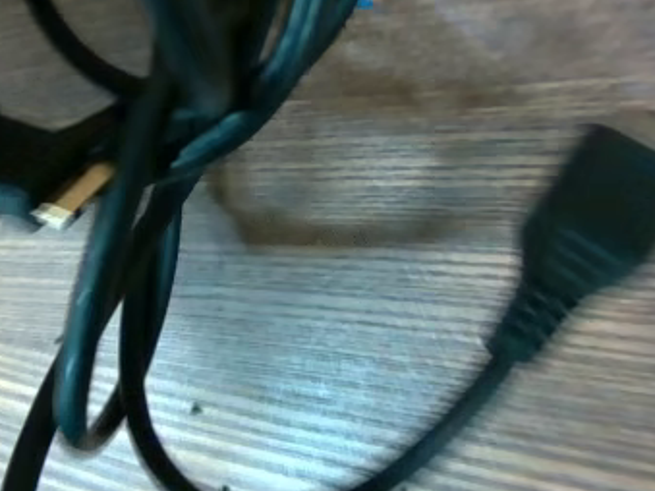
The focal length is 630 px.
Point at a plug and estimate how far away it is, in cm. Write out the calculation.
Pixel: (603, 211)
Edge pixels: (536, 206), (631, 273)
Size in pixels = sqrt((631 - 536)**2 + (273 - 206)**2) = 116 px
Real size ~ 2.1 cm
Distance = focal length * real size / size in pixels = 630 * 2.1 / 116 = 11.4 cm
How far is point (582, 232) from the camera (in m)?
0.11
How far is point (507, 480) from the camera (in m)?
0.14
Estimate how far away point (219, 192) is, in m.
0.15
